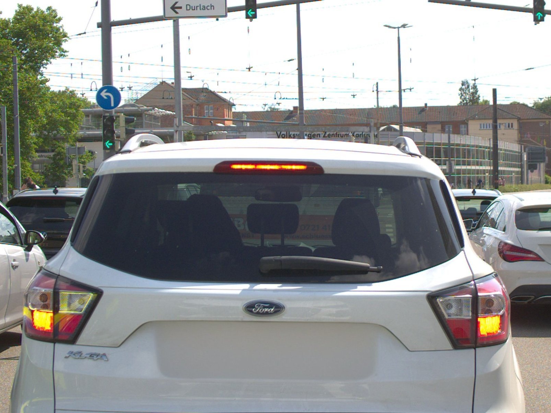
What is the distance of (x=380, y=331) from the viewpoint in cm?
360

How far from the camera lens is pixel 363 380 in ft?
11.6

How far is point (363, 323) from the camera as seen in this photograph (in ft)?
11.6

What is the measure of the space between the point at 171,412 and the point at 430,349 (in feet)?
2.67

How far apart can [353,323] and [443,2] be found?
25.4 m

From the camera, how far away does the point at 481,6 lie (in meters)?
28.1

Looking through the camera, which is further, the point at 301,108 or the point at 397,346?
the point at 301,108

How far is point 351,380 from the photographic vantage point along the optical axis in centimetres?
349

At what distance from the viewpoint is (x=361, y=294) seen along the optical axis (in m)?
3.61

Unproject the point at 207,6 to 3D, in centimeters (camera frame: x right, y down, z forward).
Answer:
(-159, -469, 2777)

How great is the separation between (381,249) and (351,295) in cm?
22

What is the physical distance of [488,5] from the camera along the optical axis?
92.3 ft

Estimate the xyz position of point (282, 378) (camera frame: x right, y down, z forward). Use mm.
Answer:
(23, 533, 3688)

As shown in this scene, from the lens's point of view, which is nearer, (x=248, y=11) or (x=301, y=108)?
(x=248, y=11)

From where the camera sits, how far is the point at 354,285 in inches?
139

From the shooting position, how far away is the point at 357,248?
3.63 m

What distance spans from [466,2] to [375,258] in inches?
991

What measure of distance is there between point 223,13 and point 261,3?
0.94 metres

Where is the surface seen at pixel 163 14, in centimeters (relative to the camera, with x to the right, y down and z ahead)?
(-262, -447, 2766)

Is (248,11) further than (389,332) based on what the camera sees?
Yes

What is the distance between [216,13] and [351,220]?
24.6 m

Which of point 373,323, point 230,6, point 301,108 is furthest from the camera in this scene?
point 301,108

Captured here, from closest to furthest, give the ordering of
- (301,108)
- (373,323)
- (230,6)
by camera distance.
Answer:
(373,323)
(230,6)
(301,108)
